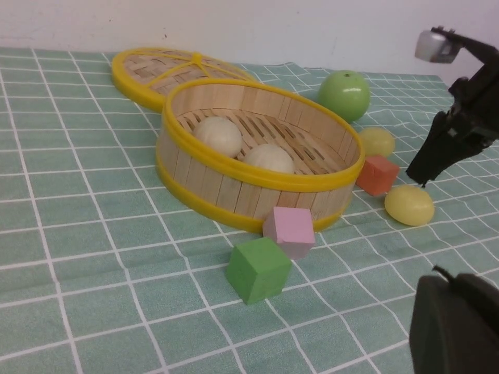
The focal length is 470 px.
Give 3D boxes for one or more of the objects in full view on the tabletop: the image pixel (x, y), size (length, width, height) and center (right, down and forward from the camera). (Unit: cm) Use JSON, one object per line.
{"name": "green cube", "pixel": [258, 269], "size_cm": [3.5, 3.5, 3.3], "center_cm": [0.6, 6.8, 36.7]}

